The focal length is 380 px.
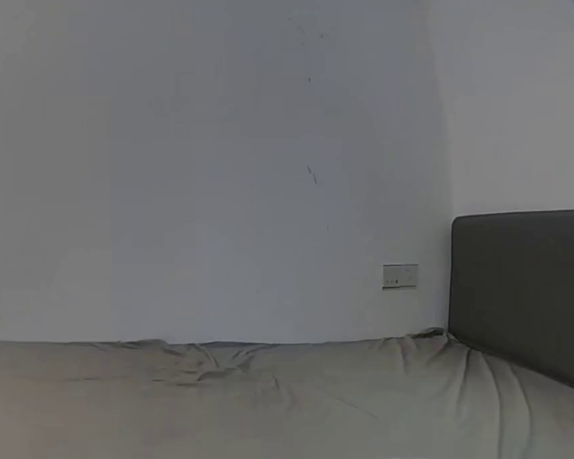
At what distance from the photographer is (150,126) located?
1.346m

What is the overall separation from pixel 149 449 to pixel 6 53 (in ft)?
5.208

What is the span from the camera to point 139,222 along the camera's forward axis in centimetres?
132.4

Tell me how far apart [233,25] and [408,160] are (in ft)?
2.977

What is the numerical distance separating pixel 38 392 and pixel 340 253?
117.7cm

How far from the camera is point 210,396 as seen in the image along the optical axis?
91.4 cm

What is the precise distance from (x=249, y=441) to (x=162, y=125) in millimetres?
1129

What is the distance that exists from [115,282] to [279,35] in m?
1.205

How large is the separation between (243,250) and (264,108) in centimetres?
56.0

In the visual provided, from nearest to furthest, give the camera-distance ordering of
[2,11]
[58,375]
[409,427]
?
[409,427]
[58,375]
[2,11]

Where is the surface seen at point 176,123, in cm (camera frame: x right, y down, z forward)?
(-39.9, -40.8, 137.2)

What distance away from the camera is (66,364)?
3.294ft

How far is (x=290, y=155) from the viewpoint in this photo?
1.488 metres

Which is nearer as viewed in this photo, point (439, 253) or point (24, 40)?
point (24, 40)

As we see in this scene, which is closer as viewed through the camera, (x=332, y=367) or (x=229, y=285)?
(x=332, y=367)

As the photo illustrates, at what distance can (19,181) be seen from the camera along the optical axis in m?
1.196

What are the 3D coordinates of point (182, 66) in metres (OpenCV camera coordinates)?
(-0.369, -0.649, 1.387)

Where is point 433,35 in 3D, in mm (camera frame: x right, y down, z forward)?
(765, -911, 1672)

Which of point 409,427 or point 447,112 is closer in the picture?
point 409,427

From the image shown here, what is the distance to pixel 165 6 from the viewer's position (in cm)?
137.7

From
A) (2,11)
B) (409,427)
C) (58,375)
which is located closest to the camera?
(409,427)

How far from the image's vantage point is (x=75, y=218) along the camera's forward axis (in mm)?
1257

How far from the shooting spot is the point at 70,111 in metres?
1.261
